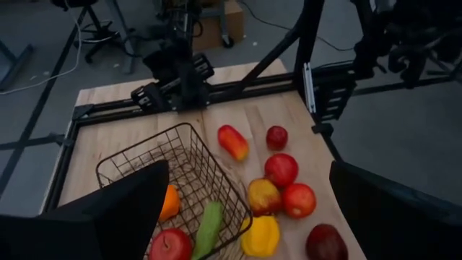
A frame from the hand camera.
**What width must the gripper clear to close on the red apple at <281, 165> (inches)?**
3.1in.

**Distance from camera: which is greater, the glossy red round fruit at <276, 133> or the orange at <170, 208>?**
The glossy red round fruit.

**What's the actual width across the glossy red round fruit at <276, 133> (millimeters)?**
56mm.

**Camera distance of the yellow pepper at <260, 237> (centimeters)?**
44.7cm.

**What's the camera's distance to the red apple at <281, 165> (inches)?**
21.4in.

